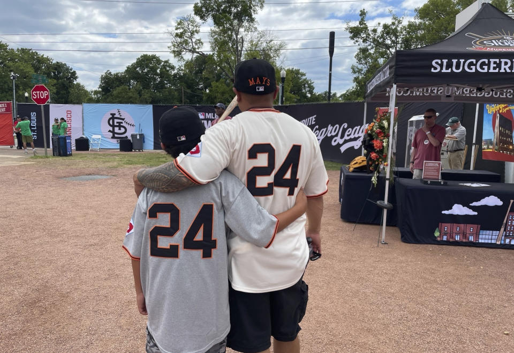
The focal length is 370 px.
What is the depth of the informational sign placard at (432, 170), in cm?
539.8
